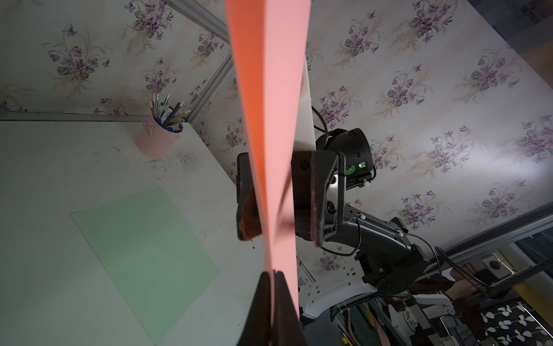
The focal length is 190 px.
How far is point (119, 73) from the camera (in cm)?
55.1
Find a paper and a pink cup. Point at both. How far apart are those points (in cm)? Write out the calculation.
Paper: pixel (154, 257), depth ≈ 45.6 cm
Pink cup: pixel (156, 139), depth ≈ 57.8 cm
Gap in the image plane ≈ 28.6 cm
Depth gap = 57.8 - 45.6 = 12.2 cm
Distance = sqrt(gap in the image plane^2 + depth gap^2) = sqrt(28.6^2 + 12.2^2) = 31.1 cm
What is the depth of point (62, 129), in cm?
47.4
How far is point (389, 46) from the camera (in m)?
0.630
